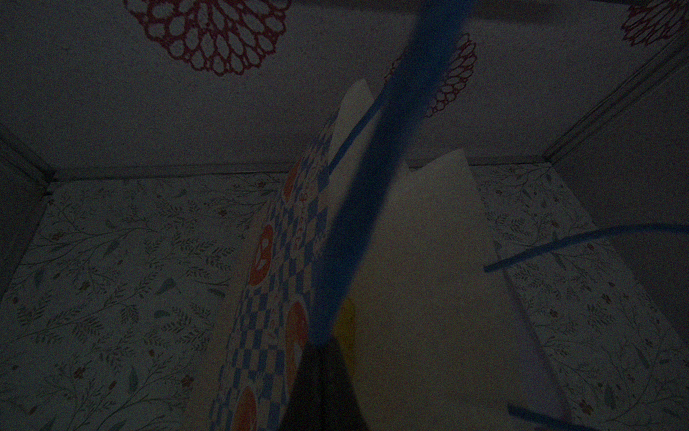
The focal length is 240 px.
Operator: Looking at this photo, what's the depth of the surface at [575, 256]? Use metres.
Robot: Around 0.484 meters
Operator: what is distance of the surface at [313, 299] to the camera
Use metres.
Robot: Around 0.103 meters
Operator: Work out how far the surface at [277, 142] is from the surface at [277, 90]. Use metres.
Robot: Around 0.109 meters
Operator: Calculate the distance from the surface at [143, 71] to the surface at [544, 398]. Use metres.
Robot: Around 0.748 meters
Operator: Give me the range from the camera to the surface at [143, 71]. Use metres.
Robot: Around 0.362 meters
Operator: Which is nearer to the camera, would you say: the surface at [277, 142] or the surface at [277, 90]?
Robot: The surface at [277, 90]
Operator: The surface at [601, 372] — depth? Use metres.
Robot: Around 0.383 meters
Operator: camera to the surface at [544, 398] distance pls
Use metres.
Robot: Around 0.354 meters
